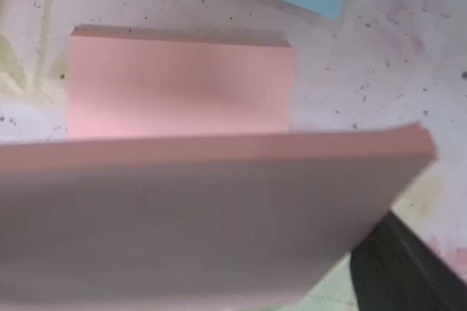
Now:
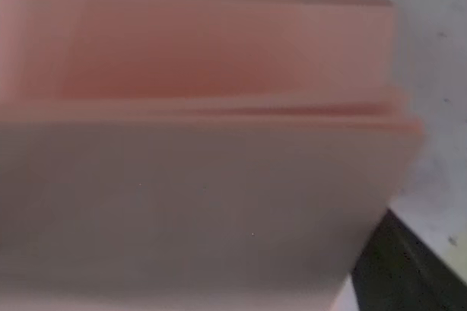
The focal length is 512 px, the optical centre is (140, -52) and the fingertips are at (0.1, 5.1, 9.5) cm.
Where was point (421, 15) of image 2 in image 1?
[313, 56]
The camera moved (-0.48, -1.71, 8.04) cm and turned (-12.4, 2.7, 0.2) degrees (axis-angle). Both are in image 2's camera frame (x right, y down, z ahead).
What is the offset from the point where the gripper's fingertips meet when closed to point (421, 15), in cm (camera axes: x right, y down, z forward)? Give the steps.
Same point in image 1: (313, 56)
Lens distortion: small
Without the rotation = (313, 56) rotated by (12.4, -2.7, -0.2) degrees = (283, -58)
Disparity in x = 283 − 421 = -138 px
Pixels from centre = 283 − 140 = 143 px
Depth = (focal length × move right − pixels from centre × move ahead) / disparity = (512 × (-0.48) − 143 × 8.04) / (-138) = (-245.76 − 1149.72) / (-138) = -1395.48 / (-138) = 10.1 cm
Right of the camera = (x − centre x) × depth / focal length = (421 − 140) × 10.1 / 512 = 5.5 cm
Down from the camera = (y − centre y) × depth / focal length = (15 − (-52)) × 10.1 / 512 = 1.3 cm
Offset = (right, down, depth) − fingertips = (5.5, 1.3, 10.1) − (0.1, 5.1, 9.5) = (5.4, -3.8, 0.6) cm
Would the fingertips close on that exact spot? no
